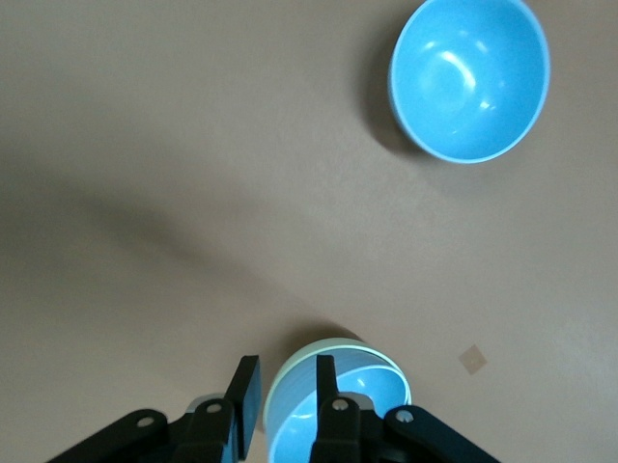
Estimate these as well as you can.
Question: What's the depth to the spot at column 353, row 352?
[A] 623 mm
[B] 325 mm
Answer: B

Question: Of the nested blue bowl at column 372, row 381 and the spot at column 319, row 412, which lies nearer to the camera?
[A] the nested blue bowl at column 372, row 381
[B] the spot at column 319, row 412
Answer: B

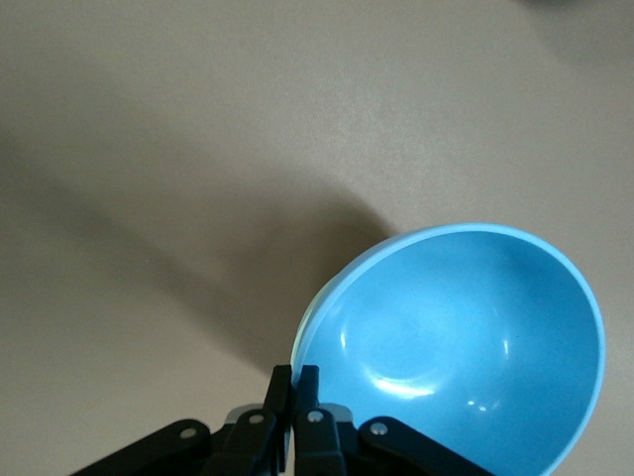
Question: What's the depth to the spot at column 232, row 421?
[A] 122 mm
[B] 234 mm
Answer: A

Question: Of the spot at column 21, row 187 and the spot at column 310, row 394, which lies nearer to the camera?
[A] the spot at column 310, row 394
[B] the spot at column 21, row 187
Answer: A

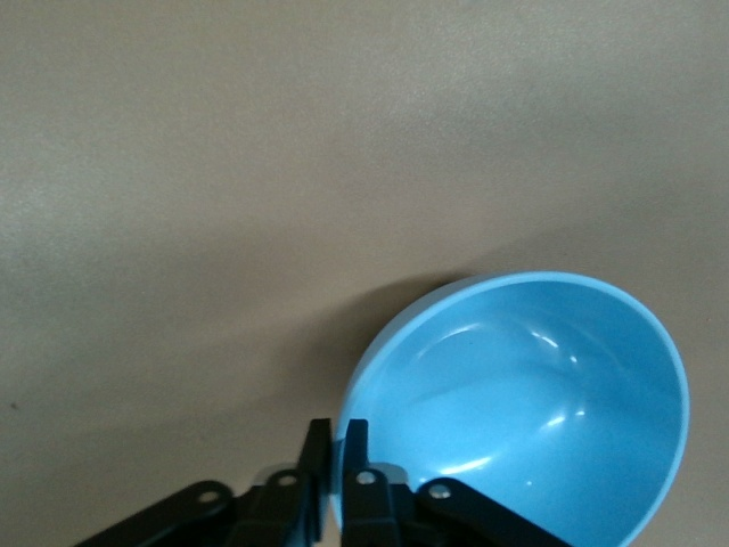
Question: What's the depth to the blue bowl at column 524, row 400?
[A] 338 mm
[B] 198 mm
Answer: B

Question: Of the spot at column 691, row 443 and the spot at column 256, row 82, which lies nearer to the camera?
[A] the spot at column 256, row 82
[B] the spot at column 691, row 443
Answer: A

